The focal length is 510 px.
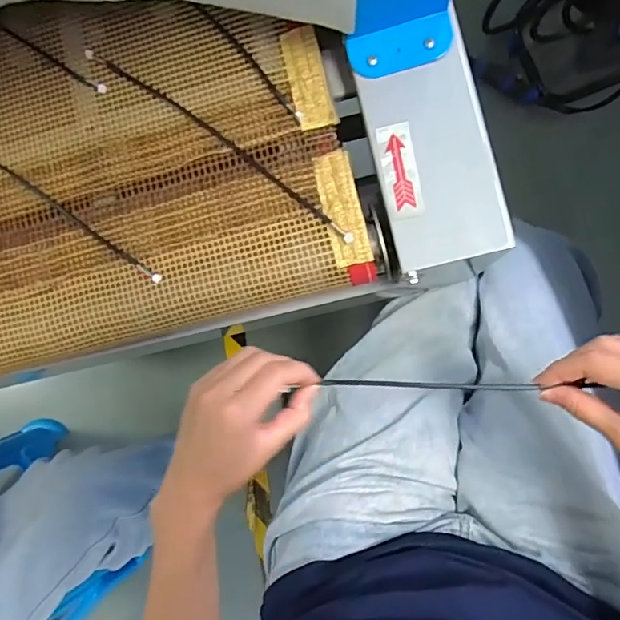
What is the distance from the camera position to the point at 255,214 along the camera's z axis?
40.8cm

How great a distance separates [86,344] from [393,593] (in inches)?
12.40

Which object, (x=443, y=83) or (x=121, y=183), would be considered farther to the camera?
(x=121, y=183)

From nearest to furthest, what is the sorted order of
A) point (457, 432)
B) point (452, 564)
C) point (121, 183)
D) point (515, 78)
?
point (452, 564)
point (121, 183)
point (457, 432)
point (515, 78)

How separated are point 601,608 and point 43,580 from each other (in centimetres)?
49.9

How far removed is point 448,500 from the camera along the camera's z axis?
1.562ft

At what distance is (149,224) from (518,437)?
1.227 ft

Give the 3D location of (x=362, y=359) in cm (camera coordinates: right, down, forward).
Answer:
(5.6, 5.3, 54.3)

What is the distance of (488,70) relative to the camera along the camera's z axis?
0.958m

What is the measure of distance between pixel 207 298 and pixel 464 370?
282 mm

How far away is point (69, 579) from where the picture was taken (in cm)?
51.4

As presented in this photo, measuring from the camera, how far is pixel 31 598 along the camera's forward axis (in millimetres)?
501

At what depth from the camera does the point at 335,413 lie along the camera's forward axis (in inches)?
20.20

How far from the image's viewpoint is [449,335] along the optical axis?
0.530m

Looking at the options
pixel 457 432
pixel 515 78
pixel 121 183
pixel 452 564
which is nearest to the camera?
pixel 452 564

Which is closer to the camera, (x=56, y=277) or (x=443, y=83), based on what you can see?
(x=443, y=83)

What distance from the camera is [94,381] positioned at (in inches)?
46.24

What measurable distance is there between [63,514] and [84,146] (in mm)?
354

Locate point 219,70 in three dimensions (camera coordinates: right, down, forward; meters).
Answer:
(-0.076, -0.201, 0.425)

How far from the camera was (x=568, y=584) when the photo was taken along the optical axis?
0.390m

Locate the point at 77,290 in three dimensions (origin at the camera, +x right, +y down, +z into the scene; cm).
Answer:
(-19.6, -1.6, 42.6)

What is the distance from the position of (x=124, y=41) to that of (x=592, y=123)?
3.069 ft
